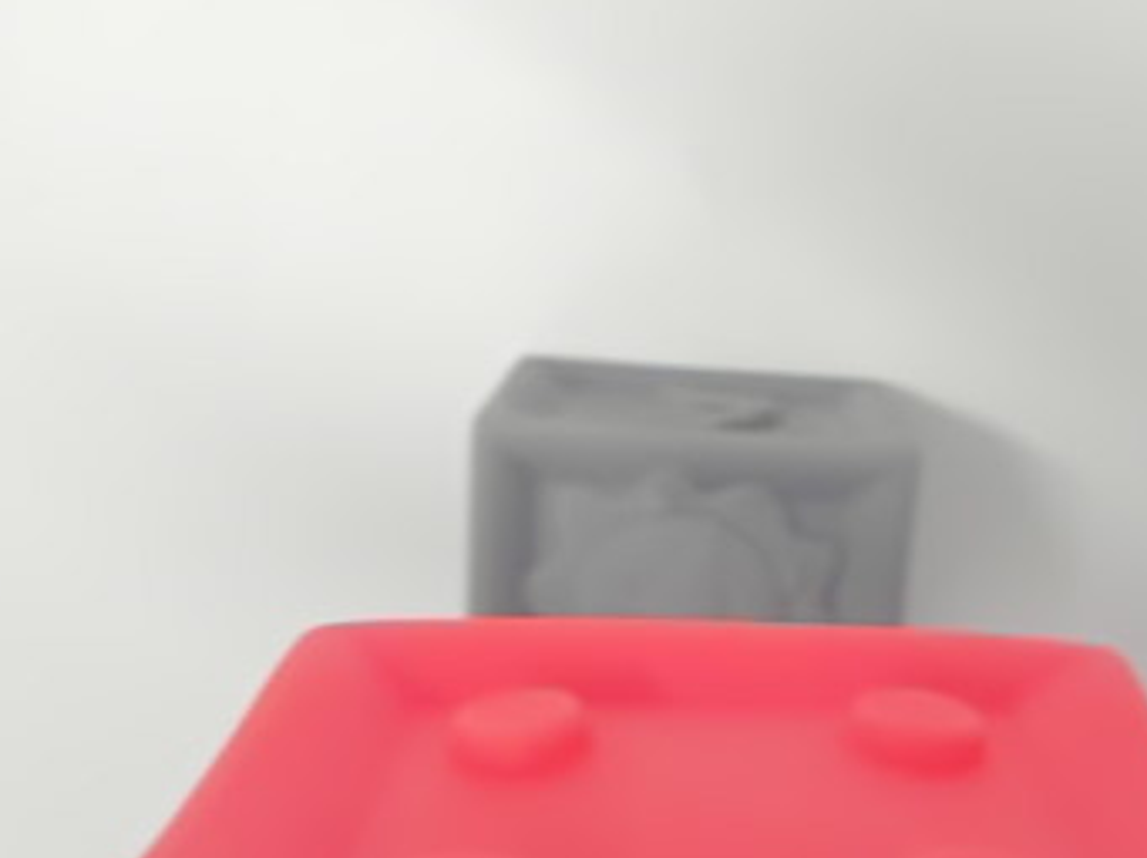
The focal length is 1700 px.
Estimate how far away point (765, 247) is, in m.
0.253
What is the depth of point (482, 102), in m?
0.248
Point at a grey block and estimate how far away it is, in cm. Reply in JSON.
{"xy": [657, 492], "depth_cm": 21.2}
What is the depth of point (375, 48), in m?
0.246
